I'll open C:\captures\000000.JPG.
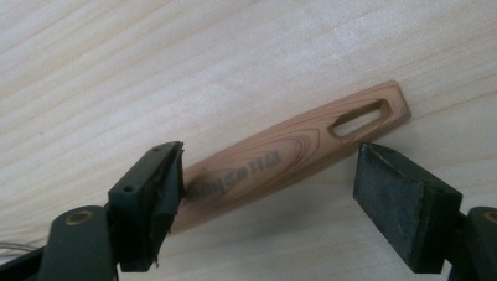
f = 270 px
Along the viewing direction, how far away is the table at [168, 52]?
around 0.12 metres

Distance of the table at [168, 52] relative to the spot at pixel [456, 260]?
around 0.13 metres

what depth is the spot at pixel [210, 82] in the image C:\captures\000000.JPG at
around 0.12 metres

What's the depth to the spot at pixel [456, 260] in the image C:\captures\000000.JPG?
around 0.06 metres

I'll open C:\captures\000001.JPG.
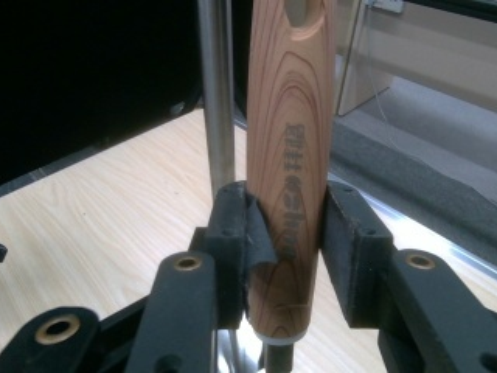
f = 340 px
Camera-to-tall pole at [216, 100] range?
around 0.20 metres

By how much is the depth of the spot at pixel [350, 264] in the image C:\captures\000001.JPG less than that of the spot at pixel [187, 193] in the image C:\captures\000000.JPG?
0.03 metres

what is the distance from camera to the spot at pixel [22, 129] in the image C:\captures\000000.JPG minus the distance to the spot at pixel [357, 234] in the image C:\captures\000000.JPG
around 0.03 metres

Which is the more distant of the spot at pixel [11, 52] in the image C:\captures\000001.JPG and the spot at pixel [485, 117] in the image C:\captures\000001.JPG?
the spot at pixel [485, 117] in the image C:\captures\000001.JPG

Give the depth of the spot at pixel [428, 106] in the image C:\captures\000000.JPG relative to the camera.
around 0.11 metres

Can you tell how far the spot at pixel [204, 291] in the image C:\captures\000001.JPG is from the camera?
around 0.06 metres

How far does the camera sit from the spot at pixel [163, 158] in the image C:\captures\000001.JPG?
around 0.62 metres

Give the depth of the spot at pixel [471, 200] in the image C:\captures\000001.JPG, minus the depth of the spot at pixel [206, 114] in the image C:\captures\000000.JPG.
1.43 metres

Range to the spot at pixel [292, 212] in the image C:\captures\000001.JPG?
around 0.09 metres

